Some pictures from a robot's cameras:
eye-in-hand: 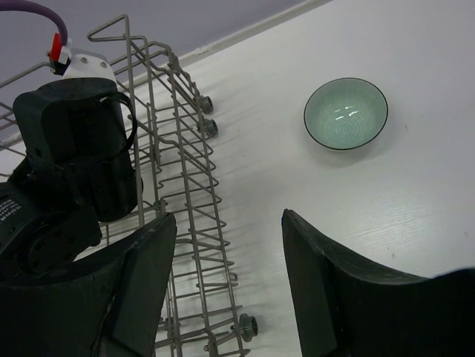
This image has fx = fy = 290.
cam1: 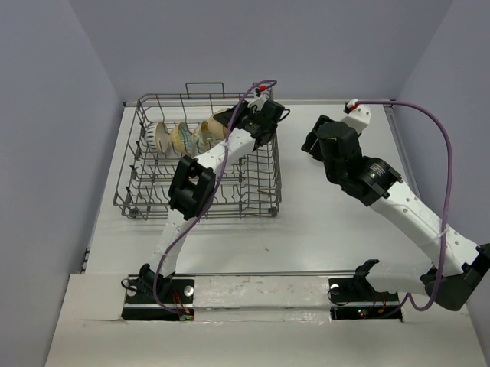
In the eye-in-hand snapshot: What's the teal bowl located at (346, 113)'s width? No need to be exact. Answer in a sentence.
It's about 4 inches across.
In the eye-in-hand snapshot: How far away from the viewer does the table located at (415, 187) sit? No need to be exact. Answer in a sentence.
It's 16 inches away.
